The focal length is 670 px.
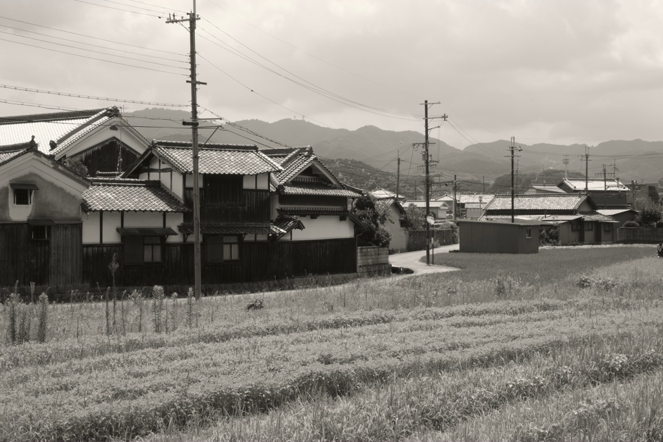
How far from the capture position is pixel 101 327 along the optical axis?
1427 centimetres

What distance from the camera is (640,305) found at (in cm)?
1744

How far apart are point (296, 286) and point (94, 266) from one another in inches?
337

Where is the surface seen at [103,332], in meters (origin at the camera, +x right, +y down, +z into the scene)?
(-4.63, 2.26, 13.55)

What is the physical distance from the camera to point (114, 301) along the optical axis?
14.9m

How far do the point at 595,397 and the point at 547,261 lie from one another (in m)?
31.9

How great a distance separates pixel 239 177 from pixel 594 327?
1802 centimetres

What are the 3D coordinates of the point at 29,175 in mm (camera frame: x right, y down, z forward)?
(-10331, -1550, 22844)

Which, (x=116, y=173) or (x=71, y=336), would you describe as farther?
(x=116, y=173)

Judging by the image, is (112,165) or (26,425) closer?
(26,425)

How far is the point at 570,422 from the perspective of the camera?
7.80m

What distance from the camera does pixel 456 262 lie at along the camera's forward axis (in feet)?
132

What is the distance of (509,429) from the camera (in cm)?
758

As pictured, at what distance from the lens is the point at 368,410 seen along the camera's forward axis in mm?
7973

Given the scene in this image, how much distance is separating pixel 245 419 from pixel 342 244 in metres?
25.8

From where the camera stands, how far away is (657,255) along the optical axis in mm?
41500

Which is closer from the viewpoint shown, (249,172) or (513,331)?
(513,331)

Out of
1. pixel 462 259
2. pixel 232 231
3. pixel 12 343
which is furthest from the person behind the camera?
pixel 462 259

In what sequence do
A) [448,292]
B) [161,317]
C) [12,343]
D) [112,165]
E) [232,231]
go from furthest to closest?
1. [112,165]
2. [232,231]
3. [448,292]
4. [161,317]
5. [12,343]

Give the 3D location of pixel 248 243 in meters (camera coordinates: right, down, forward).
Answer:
(-3.55, 0.98, 28.75)

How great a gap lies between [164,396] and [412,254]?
43.0 m

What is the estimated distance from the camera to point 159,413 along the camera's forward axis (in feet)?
26.0

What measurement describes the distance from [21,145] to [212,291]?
9118mm
